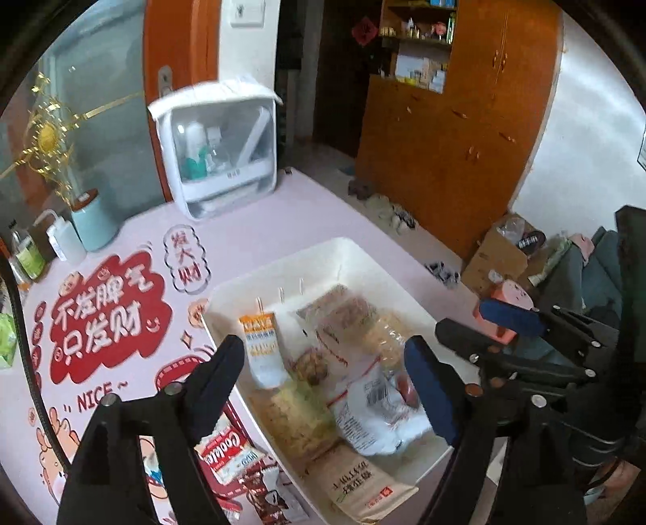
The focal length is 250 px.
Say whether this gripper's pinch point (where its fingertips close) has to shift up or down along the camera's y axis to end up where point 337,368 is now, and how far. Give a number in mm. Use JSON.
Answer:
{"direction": "down", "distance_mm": 78}

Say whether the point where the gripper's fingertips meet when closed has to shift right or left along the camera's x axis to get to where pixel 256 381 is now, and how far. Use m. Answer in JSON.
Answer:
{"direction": "left", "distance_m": 0.077}

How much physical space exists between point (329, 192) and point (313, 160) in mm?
2211

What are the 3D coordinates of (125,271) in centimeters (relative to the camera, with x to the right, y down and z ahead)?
(-41.1, -0.6, 40.5)

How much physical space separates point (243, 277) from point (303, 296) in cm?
12.0

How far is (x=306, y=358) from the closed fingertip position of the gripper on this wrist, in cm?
18.6

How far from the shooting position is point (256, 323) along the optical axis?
0.340m

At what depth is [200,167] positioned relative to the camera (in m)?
0.457

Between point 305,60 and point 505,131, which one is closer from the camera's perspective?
point 505,131

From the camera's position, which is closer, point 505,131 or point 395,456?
point 395,456

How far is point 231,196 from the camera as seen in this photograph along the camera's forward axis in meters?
0.532

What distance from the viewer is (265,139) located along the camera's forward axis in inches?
19.63

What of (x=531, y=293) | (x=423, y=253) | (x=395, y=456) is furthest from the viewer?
(x=423, y=253)

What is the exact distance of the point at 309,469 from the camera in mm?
209

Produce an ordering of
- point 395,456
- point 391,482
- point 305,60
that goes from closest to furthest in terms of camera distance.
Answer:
point 391,482 → point 395,456 → point 305,60

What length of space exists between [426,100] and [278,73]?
185.0cm

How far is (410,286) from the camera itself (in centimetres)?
44.3

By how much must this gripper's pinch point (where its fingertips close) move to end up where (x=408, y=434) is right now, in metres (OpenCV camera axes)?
(0.091, 0.133, 0.078)

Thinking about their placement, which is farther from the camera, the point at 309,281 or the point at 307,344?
the point at 309,281

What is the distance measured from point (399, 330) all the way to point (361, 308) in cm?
6.3

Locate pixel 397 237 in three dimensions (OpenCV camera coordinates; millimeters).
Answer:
(556, -264, 1737)

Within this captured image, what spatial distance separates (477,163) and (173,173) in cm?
164.3

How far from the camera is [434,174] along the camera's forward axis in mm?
1569

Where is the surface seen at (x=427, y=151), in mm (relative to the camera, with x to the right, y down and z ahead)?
(771, -887, 1527)

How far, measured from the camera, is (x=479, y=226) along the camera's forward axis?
4.733ft

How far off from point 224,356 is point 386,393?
0.655ft

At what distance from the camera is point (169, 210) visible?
55.5 cm
